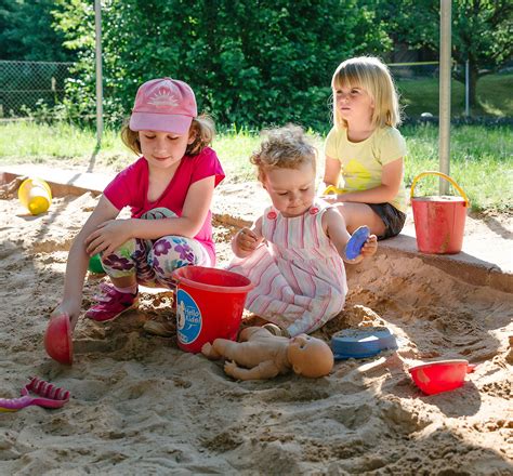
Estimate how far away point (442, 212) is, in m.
3.256
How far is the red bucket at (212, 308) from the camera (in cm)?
260.5
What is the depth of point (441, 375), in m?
2.176
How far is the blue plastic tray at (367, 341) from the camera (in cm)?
252.9
